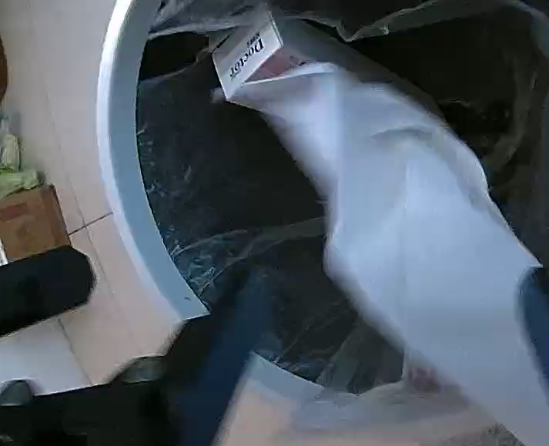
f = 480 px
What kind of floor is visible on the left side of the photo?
Pale tiled floor

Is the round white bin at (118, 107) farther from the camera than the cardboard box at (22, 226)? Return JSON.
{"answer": false}

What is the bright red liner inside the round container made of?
The liner is black, not red; it looks like plastic.

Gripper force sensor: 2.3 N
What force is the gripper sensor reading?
The gripper force sensor reads 2.3 N.

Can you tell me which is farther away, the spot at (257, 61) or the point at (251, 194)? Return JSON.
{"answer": "point at (251, 194)"}

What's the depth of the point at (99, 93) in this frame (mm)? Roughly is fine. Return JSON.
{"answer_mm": 224}

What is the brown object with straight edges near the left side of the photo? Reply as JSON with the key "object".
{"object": "cardboard box"}

